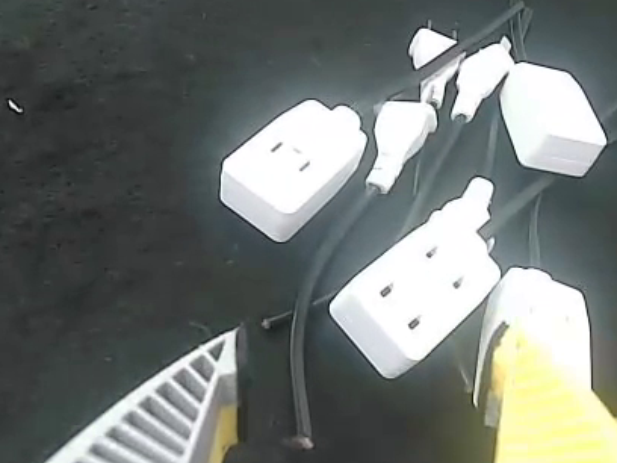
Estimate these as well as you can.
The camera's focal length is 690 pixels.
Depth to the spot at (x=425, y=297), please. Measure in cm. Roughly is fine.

20 cm

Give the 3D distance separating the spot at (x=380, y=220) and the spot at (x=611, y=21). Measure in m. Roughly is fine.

0.21 m

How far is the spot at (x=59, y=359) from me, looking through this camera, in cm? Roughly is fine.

19 cm

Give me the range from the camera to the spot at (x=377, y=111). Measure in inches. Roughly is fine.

10 in

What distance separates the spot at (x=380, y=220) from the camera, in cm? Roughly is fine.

25 cm

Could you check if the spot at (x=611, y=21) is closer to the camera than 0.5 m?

yes

